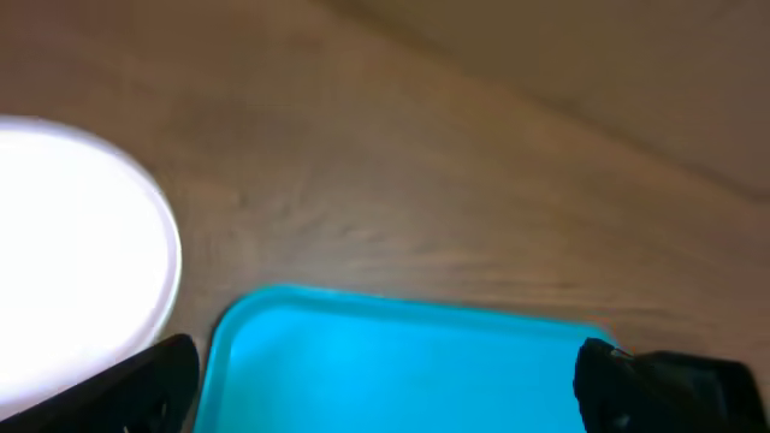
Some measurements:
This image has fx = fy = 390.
**Question:** distance gripper fingertips→the white plate at column 72, row 254?
(1) 18 inches
(2) 11 inches
**Answer:** 2

